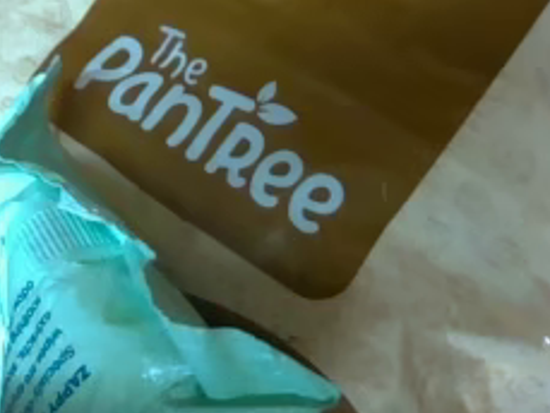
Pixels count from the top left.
Q1. What's the depth to the point at column 452, row 217? Report lengths in cm. No need to be exact.
A1. 13cm

Q2. Which is further into the scene, the point at column 111, row 106 or the point at column 22, row 397?
A2. the point at column 111, row 106

Q3. From this vantage point, how far off is the point at column 450, row 46? Report lengths in cm. No need to be exact.
A3. 13cm

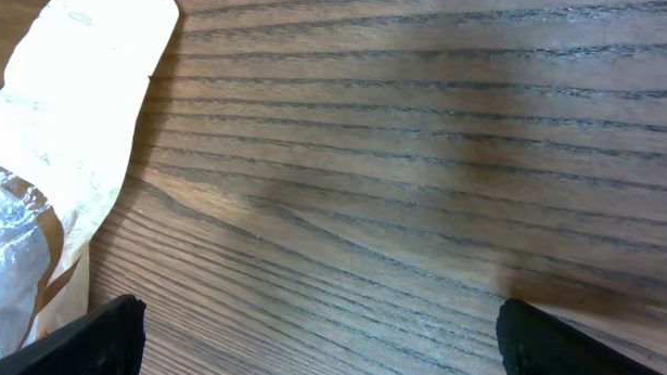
Q4. What's the depth to the point at column 152, row 25? Report lengths in cm. No need to be exact.
A4. 12cm

Q5. Which is further into the scene, the point at column 560, row 291 or the point at column 337, row 300?
A5. the point at column 337, row 300

Q6. From this vantage point, how far off is the point at column 525, row 195? Report lengths in cm. No need to be exact.
A6. 10cm

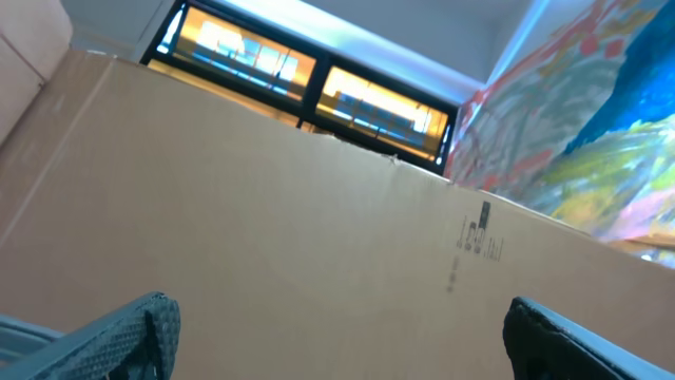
Q7. What's the depth to the point at column 479, row 255? Report lengths in cm. No need to be exact.
A7. 77cm

Q8. Which is further into the scene, the point at column 348, row 120 or the point at column 525, row 94?
A8. the point at column 348, row 120

Q9. From this vantage point, how far off is the point at column 309, row 70? Report lengths in cm. No need to be exact.
A9. 355cm

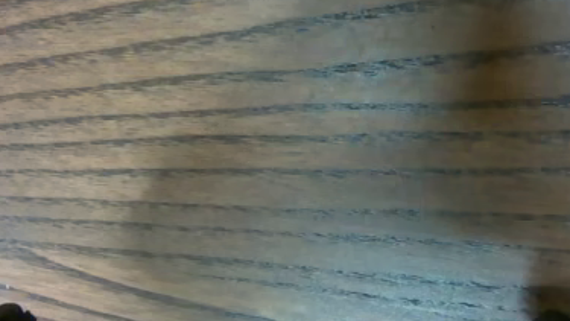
Q10. What's the depth to the point at column 321, row 139? Report lengths in cm. No need to be exact.
A10. 11cm

Q11. From this vantage point, how far off is the point at column 491, row 294? Report lengths in cm. No need to be exact.
A11. 10cm

